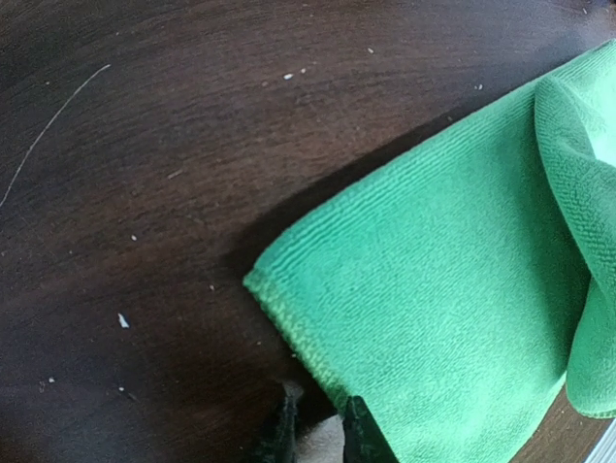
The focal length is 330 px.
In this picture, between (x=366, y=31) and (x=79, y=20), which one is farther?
(x=366, y=31)

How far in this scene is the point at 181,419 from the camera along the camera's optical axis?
84 mm

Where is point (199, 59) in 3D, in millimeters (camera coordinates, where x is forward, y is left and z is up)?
(88, 34, 53)

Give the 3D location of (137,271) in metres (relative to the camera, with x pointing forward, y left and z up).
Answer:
(0.082, 0.048, -0.011)

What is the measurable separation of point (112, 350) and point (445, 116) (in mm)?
140

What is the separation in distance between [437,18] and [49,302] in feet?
0.589

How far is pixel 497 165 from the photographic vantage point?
0.116 meters

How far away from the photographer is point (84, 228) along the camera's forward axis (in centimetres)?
7.8

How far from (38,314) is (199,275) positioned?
54 millimetres

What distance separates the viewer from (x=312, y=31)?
0.099m

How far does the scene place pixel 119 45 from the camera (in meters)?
0.080

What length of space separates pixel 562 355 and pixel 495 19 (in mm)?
182

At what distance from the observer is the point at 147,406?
0.081 m

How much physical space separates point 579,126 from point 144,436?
0.724 feet

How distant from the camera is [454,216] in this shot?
0.107 meters

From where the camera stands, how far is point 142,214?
83 millimetres

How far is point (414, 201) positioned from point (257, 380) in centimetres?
7.5

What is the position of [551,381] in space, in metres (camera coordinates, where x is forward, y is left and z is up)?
(0.126, -0.128, -0.078)

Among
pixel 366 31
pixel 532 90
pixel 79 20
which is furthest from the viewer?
pixel 532 90

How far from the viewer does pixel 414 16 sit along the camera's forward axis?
4.39 inches

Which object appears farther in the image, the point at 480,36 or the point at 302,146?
the point at 480,36

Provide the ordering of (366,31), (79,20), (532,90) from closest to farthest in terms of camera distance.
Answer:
(79,20), (366,31), (532,90)
